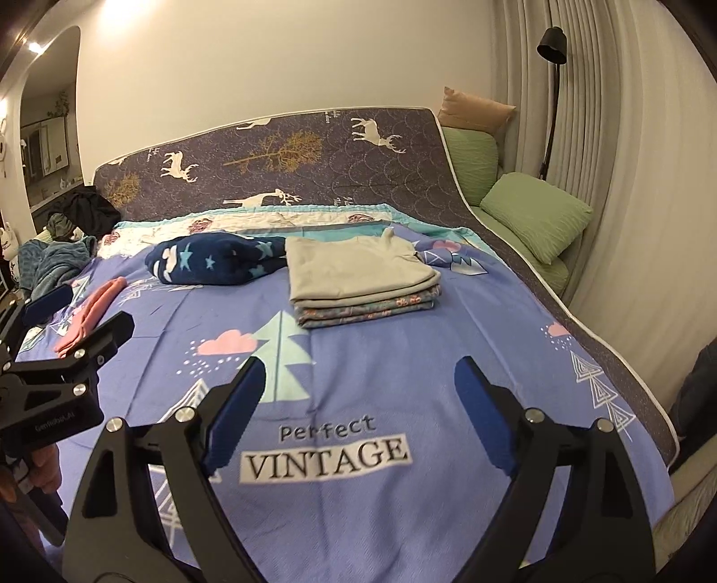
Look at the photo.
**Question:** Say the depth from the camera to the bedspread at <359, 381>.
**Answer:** 0.306 metres

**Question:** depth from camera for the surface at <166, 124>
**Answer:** 1.044 metres

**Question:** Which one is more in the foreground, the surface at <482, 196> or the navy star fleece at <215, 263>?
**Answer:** The navy star fleece at <215, 263>

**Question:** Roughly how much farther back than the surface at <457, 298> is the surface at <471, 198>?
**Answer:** 0.749 metres

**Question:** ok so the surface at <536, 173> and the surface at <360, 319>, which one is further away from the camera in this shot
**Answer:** The surface at <536, 173>

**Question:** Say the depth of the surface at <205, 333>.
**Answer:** 0.363 metres

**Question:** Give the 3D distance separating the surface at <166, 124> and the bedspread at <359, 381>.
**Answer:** 1.623 metres

